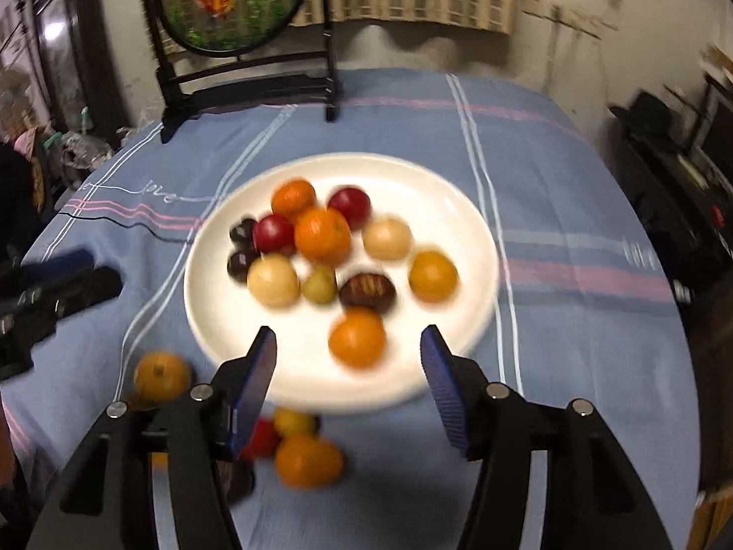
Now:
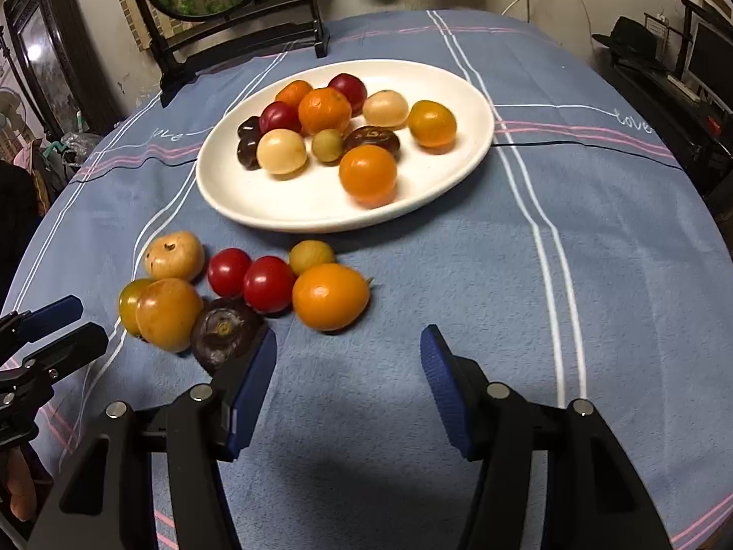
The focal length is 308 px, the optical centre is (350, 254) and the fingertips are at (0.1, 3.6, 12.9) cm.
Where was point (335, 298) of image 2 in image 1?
[313, 474]
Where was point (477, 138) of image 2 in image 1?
[477, 299]
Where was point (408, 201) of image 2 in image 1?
[395, 385]
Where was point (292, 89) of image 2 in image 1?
[293, 191]
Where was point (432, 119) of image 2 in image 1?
[435, 279]
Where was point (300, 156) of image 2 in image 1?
[291, 293]
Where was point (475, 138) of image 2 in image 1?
[475, 298]
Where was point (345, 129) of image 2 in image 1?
[342, 261]
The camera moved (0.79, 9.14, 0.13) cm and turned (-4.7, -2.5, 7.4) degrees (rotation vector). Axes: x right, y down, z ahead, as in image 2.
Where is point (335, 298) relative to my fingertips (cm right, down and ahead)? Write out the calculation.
Match in image 1: (313, 474)
Lens distortion: too large to triangulate
Depth by eye ≈ 14.6 cm
Right of the camera = (x − centre x) × depth / focal length = (335 − 350) × 14.6 / 308 = -0.7 cm
Down from the camera = (y − centre y) × depth / focal length = (298 − 254) × 14.6 / 308 = 2.1 cm
From the fingertips = (right, down, depth) − fingertips = (-0.7, 2.1, 14.6) − (0.1, 3.6, 12.9) = (-0.8, -1.5, 1.7) cm
Between the fingers? no
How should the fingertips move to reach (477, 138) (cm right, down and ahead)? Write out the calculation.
Match in image 1: (477, 299)
Lens distortion: too large to triangulate
Depth by eye ≈ 20.2 cm
Right of the camera ≈ 9.4 cm
Down from the camera ≈ -8.6 cm
From the fingertips = (right, down, depth) − fingertips = (9.4, -8.6, 20.2) − (0.1, 3.6, 12.9) = (9.3, -12.2, 7.3) cm
Between the fingers? no
